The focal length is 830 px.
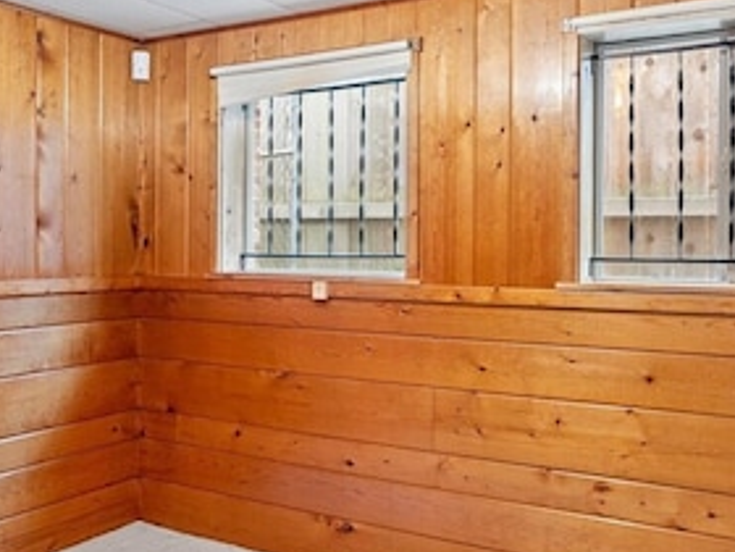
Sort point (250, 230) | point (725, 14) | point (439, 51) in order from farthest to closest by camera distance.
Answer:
point (250, 230) > point (439, 51) > point (725, 14)

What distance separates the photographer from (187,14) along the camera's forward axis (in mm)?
3464

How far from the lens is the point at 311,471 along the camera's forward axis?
3.42m

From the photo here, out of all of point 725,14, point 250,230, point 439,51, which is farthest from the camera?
point 250,230

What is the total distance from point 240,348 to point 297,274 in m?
0.42

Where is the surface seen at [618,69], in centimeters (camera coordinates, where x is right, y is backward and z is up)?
(88, -294, 73)

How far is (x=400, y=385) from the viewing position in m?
3.22

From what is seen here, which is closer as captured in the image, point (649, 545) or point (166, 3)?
point (649, 545)

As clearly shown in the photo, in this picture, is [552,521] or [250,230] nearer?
[552,521]

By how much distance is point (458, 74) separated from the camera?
3.11m

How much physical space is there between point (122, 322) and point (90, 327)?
18 centimetres

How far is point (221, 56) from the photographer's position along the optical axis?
3688 millimetres

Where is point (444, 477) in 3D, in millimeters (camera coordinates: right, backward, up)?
(287, -3114, -746)

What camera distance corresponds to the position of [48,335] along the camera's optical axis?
136 inches

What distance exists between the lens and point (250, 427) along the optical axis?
141 inches

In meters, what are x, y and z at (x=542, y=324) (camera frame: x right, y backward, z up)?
(0.61, -2.93, -0.17)

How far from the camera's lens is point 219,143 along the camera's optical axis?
3.71m

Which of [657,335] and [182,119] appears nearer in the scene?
[657,335]

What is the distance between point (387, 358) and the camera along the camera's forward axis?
3249 millimetres

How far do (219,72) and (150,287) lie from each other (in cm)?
104

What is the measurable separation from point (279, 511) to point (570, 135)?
1.92 m

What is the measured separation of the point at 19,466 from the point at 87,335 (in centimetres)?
62

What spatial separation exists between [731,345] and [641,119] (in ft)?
2.77
